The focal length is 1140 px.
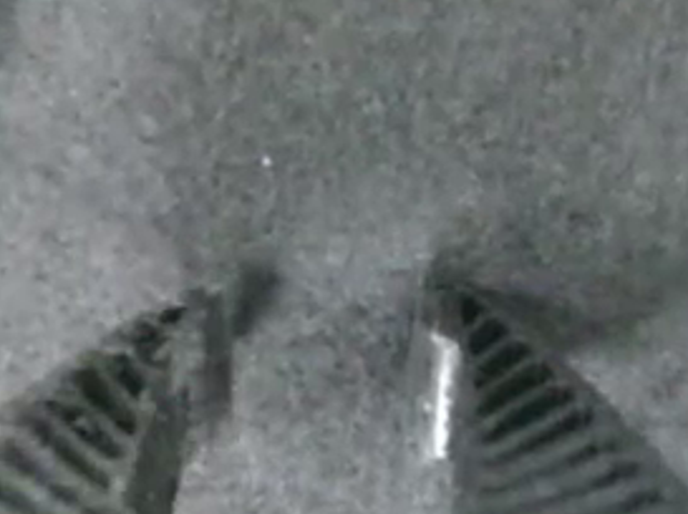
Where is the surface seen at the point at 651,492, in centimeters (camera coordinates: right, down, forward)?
(2.5, 1.9, 9.5)

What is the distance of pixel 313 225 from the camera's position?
0.118 meters

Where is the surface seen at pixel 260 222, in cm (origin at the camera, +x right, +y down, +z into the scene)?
(-0.9, -0.4, 11.8)

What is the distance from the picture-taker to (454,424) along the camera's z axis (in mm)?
105

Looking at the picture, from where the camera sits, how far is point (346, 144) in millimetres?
114

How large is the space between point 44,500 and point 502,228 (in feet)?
0.169

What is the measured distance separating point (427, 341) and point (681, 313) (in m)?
0.026

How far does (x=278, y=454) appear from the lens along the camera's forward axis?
0.128 metres

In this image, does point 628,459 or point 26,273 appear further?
point 26,273

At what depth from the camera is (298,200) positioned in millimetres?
117

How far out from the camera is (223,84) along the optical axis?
0.114m

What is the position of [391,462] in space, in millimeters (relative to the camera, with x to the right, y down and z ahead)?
(5, 22, 127)

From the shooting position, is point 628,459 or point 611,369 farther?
point 611,369

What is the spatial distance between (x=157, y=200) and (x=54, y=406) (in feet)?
0.088

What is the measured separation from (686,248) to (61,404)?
0.202ft

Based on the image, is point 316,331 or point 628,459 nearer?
point 628,459

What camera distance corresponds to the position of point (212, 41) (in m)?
0.112

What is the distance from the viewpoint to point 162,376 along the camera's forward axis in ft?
0.346

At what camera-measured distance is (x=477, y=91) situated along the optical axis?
11.1 centimetres
